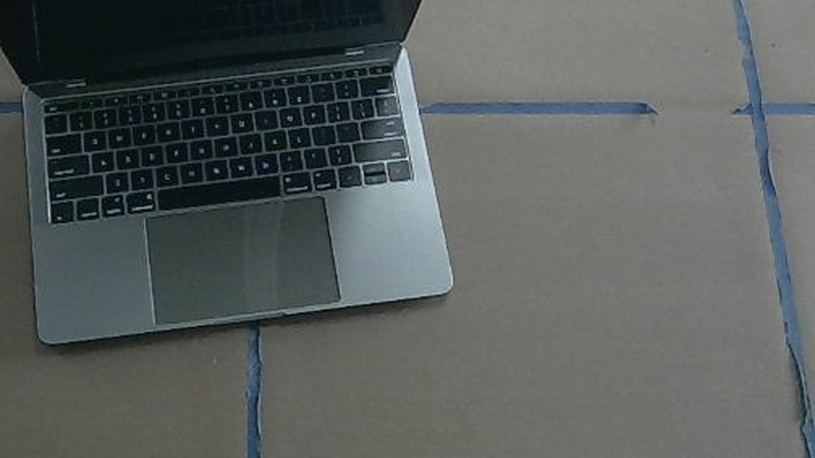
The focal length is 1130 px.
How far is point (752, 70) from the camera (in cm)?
91.1
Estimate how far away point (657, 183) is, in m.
0.879
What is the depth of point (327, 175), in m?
0.863
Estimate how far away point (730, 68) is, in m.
0.912
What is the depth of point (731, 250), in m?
0.858
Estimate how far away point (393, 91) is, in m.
0.894
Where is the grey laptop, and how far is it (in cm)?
(126, 70), 89.5 cm
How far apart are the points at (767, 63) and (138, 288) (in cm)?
53.5
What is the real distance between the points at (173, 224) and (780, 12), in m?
0.529
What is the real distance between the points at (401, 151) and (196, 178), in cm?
16.0
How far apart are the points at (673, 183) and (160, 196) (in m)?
0.397
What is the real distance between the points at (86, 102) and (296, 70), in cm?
16.8
